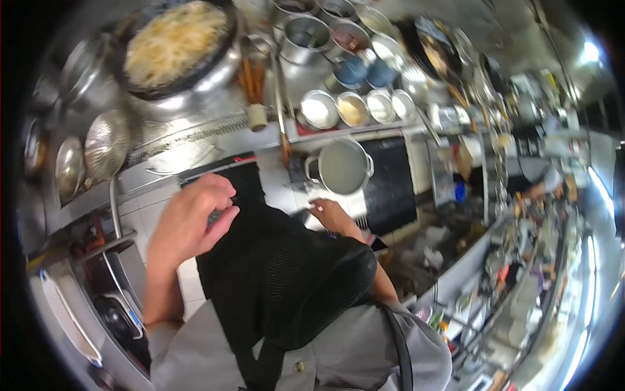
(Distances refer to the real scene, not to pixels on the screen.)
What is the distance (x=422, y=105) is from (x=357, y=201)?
100.7cm

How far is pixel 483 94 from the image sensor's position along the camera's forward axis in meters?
1.039

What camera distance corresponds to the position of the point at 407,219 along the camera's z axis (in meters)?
1.878

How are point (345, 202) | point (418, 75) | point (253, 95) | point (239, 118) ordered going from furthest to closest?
1. point (345, 202)
2. point (418, 75)
3. point (239, 118)
4. point (253, 95)

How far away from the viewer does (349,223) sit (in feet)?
1.672

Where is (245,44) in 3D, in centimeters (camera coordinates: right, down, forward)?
(-27.8, -52.5, 52.1)

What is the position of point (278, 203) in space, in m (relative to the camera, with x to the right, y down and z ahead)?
(-0.337, 0.077, 1.449)

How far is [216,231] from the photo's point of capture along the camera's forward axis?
0.223 m

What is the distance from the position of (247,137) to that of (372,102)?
17.34 inches

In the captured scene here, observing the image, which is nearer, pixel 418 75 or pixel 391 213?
pixel 418 75

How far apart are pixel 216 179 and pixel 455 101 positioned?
57.94 inches

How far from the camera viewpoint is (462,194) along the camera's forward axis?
1723 millimetres

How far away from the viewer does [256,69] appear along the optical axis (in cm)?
56.5

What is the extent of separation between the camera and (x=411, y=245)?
67.53 inches

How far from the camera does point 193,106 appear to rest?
56.5 centimetres

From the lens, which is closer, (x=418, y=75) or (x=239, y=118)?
(x=239, y=118)

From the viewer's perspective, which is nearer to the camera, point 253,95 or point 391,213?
point 253,95

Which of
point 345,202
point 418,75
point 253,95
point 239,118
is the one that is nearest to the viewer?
point 253,95

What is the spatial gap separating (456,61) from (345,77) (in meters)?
0.972

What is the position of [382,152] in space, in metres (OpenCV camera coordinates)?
(0.530, -0.375, 1.765)

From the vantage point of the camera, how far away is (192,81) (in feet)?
1.578

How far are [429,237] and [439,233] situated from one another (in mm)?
133

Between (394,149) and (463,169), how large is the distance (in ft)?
2.379
